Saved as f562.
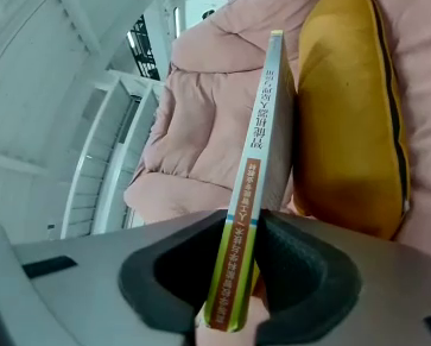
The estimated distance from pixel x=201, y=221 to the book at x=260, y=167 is 4.4 centimetres.
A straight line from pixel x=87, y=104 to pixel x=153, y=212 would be 311.2 centimetres long.
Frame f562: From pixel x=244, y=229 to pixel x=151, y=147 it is 54.4 centimetres.
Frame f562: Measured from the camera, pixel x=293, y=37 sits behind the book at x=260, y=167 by 17.1 centimetres.
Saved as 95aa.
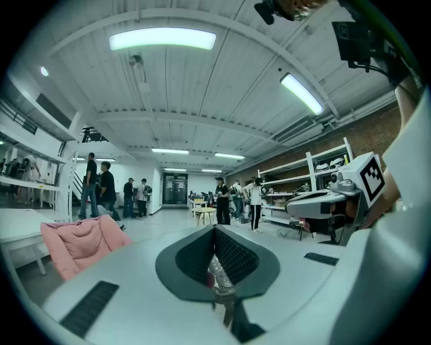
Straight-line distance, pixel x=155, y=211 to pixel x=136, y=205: 116.1 centimetres.
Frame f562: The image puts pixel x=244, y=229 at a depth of 9.7 centimetres.
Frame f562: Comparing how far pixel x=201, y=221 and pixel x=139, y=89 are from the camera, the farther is pixel x=139, y=89.
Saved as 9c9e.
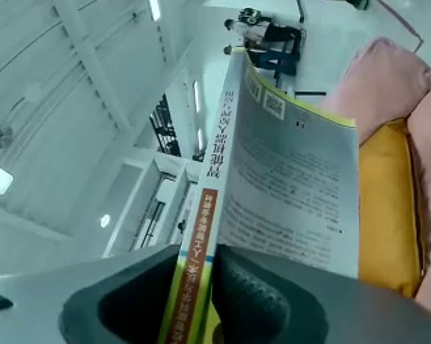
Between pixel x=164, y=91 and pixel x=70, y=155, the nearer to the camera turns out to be pixel x=70, y=155.
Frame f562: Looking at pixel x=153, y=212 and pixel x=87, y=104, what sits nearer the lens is pixel x=153, y=212.
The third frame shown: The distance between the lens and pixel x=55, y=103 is 178.6 centimetres.
